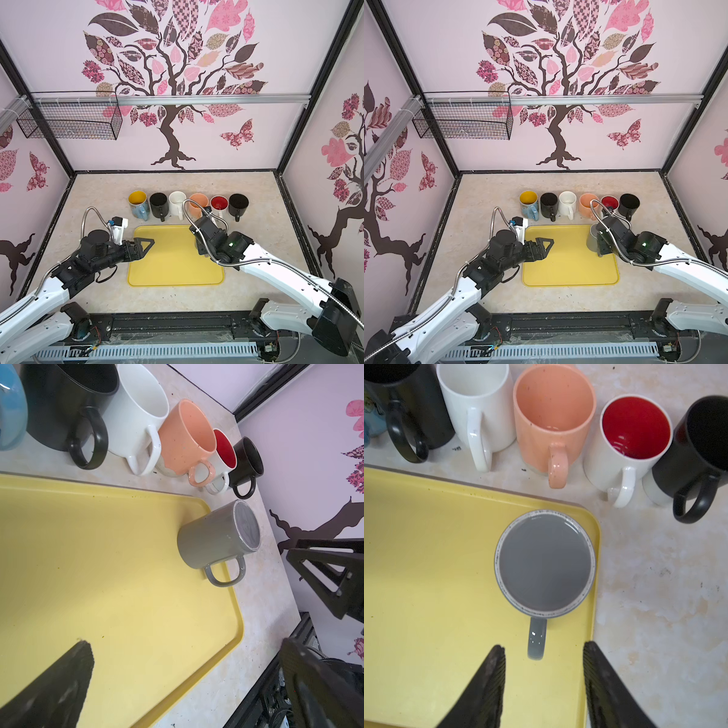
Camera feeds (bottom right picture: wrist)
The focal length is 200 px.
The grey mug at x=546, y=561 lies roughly 67 mm from the fingertips.
